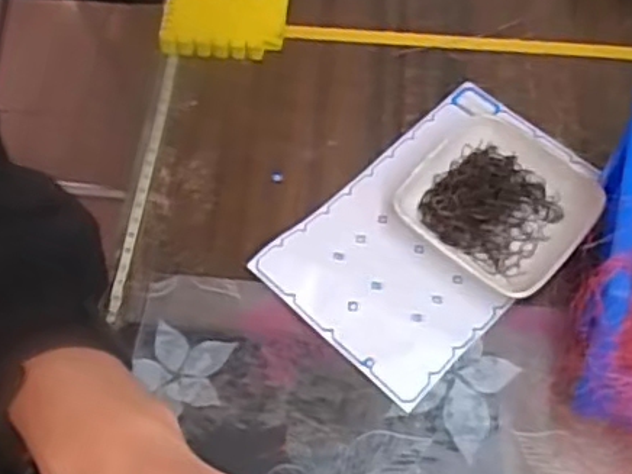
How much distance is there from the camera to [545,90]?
0.532 m

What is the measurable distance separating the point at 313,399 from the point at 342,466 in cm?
3.7

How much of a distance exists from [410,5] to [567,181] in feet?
0.654

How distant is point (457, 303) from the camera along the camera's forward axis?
0.448 meters

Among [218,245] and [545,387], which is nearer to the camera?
[545,387]

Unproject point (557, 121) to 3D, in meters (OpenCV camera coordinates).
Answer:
(0.157, -0.076, 0.524)

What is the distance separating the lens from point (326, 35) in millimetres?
555

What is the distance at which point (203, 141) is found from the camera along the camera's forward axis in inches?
19.99

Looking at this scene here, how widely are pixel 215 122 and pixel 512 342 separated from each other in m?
0.227

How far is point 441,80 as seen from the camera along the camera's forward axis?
0.535 metres

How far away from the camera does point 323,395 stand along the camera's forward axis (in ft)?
1.388

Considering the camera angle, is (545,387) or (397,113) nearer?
(545,387)

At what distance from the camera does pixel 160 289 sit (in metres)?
0.449

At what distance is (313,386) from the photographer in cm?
42.6

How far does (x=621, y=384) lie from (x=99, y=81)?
4.592ft

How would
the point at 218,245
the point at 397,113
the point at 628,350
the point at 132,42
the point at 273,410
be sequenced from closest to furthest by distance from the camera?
the point at 628,350
the point at 273,410
the point at 218,245
the point at 397,113
the point at 132,42

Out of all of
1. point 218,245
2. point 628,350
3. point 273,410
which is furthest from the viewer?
point 218,245

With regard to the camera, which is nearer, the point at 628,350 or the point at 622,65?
the point at 628,350

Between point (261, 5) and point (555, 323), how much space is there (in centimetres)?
28.8

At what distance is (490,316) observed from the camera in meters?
0.445

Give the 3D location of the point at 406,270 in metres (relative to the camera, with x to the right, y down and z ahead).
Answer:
(0.051, 0.019, 0.459)

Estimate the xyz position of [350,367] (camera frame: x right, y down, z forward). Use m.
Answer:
(0.018, 0.069, 0.430)

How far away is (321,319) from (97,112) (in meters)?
1.293
